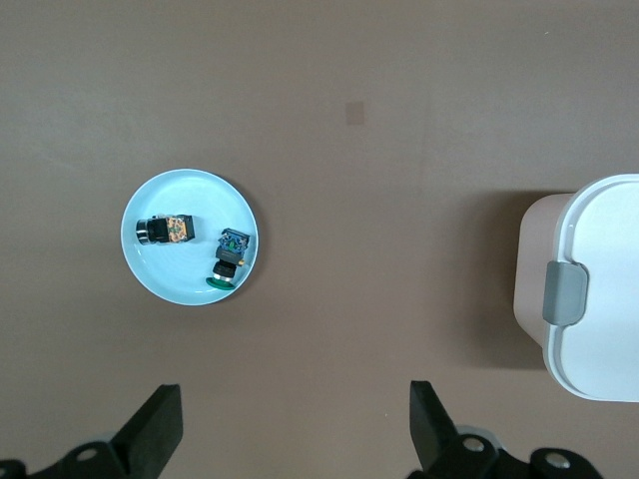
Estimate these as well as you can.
### Tell which is farther away: the box latch seen at [565, 293] or the orange switch seen at [165, 230].
A: the orange switch
B: the box latch
A

### how far away is the box latch seen at [565, 293] from the orange switch seen at [165, 230]
A: 849 mm
B: 469 mm
B

### real length of the box latch seen at [565, 293]?
A: 65 mm
B: 31 mm
A

